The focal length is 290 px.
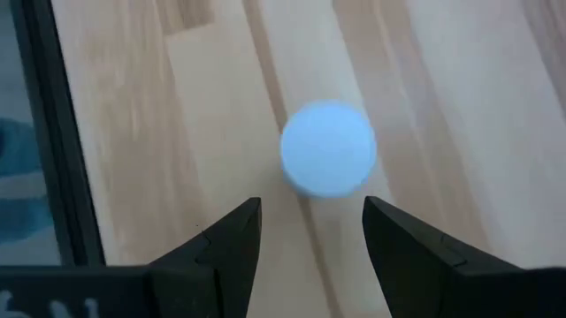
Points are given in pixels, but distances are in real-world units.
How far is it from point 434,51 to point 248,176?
115 millimetres

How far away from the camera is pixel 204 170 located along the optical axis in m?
0.141

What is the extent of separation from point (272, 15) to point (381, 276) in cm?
13.4

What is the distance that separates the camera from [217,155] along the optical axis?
142mm

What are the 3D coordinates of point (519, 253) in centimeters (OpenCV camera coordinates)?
(11.0, 4.4, 13.4)

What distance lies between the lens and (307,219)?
0.138m

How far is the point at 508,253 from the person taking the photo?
0.134 m

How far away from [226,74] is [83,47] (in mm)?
79

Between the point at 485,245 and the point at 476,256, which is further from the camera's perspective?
the point at 485,245

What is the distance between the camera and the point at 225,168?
0.141m

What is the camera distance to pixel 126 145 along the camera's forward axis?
143mm

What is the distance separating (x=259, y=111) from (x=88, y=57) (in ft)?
0.314

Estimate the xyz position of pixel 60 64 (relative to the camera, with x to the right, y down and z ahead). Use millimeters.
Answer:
(-119, -51, 148)

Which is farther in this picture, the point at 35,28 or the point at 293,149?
the point at 35,28

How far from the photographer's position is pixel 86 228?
0.137m

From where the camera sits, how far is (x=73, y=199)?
0.455 feet
